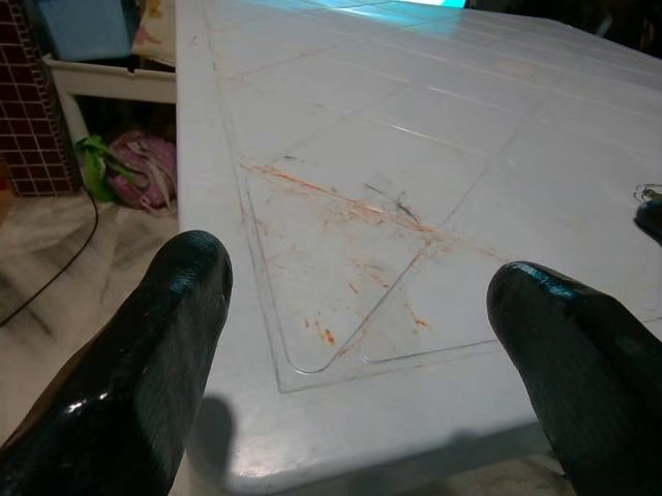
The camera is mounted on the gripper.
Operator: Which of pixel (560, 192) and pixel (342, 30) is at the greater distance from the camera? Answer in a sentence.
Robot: Pixel (342, 30) is more distant.
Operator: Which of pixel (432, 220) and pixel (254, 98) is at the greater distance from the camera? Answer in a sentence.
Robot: Pixel (254, 98) is more distant.
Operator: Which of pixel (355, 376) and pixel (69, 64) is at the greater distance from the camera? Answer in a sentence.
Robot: Pixel (69, 64) is more distant.
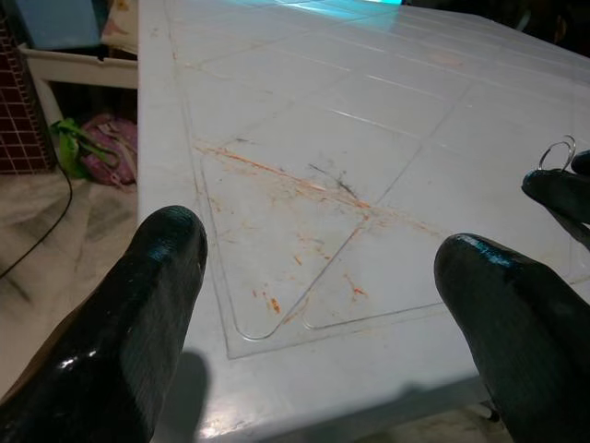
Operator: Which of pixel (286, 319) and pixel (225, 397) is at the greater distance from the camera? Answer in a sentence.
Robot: Pixel (286, 319) is more distant.
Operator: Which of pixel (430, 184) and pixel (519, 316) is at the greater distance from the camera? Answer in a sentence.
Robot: Pixel (430, 184) is more distant.
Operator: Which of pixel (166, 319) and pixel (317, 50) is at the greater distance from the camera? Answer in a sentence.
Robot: Pixel (317, 50) is more distant.
